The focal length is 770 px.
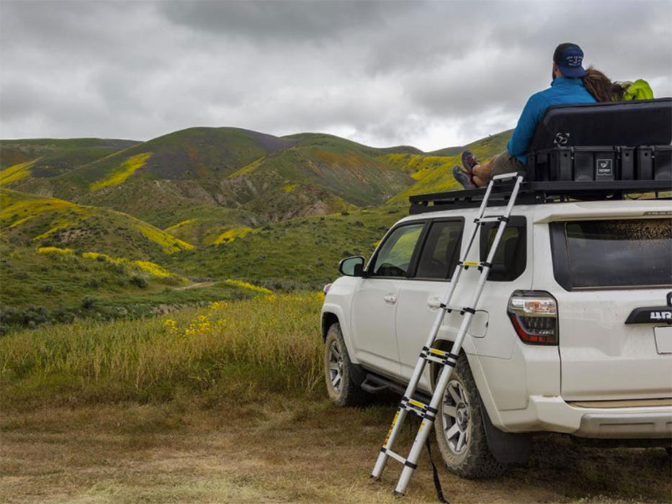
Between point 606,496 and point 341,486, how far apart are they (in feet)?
5.82

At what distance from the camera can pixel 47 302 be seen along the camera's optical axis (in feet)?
81.9

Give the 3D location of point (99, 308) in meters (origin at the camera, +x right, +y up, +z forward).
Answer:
(-7.42, -1.77, 24.06)

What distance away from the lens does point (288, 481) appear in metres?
5.48

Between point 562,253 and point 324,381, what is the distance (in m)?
4.82

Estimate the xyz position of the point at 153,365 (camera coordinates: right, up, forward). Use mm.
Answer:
(-2250, -1401, 9492)

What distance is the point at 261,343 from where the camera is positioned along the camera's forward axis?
9.96 m

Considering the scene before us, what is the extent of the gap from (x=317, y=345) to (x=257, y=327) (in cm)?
167

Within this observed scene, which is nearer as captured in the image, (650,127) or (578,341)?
(578,341)

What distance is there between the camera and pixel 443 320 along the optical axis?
561 centimetres

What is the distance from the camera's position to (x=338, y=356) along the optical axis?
8.23 metres

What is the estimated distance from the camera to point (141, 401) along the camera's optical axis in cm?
890

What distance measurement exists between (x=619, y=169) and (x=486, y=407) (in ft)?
6.27

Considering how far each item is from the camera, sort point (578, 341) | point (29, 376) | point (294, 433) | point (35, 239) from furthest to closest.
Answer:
point (35, 239) → point (29, 376) → point (294, 433) → point (578, 341)

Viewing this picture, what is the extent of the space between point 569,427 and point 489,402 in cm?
56

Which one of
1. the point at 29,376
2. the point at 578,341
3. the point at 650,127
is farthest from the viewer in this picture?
the point at 29,376

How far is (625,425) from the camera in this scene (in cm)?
461

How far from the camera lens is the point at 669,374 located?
469 centimetres

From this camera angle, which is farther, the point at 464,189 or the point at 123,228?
the point at 123,228

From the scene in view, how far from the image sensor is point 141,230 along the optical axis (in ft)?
217

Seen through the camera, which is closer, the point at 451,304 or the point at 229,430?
the point at 451,304

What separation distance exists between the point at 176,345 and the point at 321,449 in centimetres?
405

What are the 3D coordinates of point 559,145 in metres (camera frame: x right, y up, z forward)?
(1.60, 0.77, 5.50)
